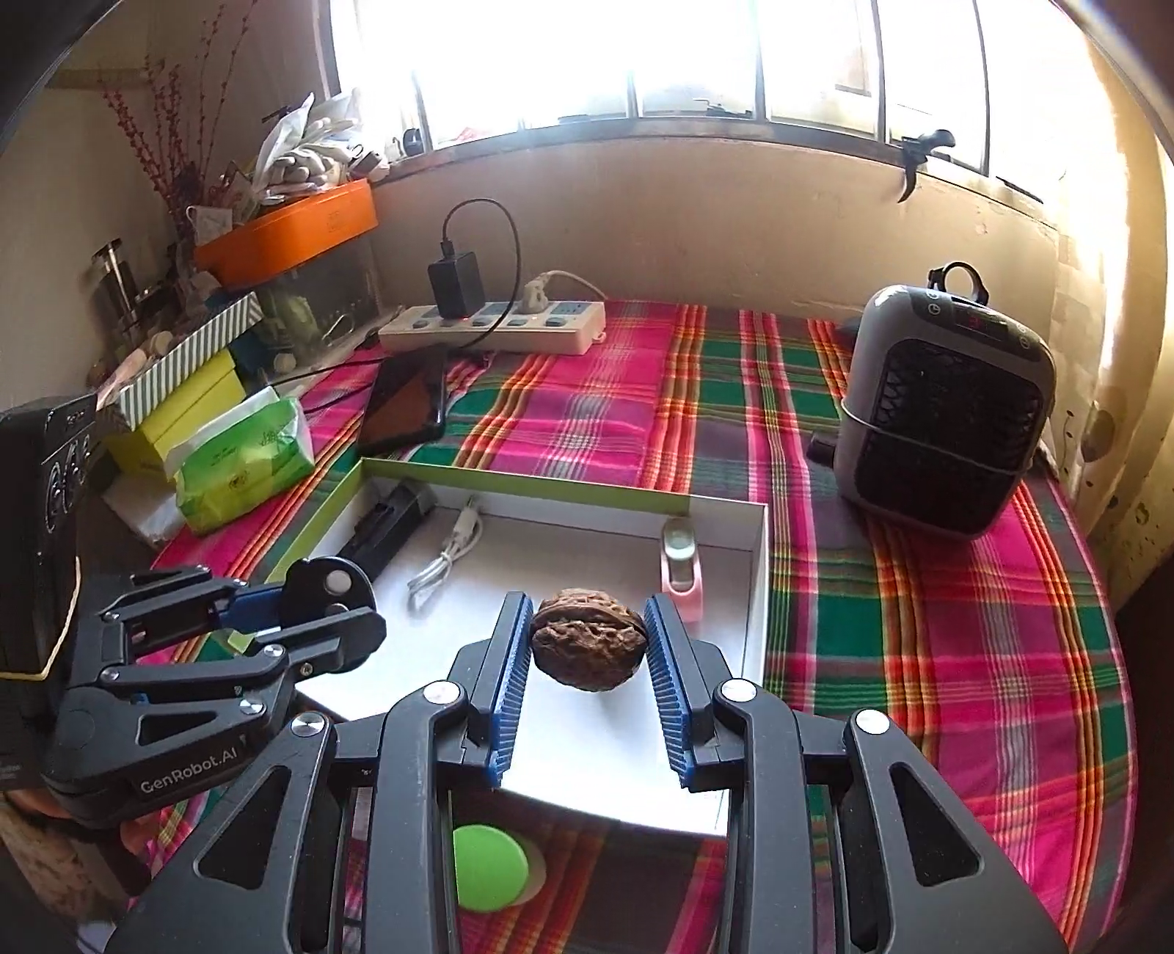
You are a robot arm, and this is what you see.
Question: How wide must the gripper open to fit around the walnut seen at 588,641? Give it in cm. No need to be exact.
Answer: roughly 3 centimetres

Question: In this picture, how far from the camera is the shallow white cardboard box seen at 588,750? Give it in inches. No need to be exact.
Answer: That's 6 inches.

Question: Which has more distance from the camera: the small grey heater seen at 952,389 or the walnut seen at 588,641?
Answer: It's the small grey heater.

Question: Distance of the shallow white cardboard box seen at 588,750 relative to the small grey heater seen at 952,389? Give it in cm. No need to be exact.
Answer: Best guess: 23 centimetres.

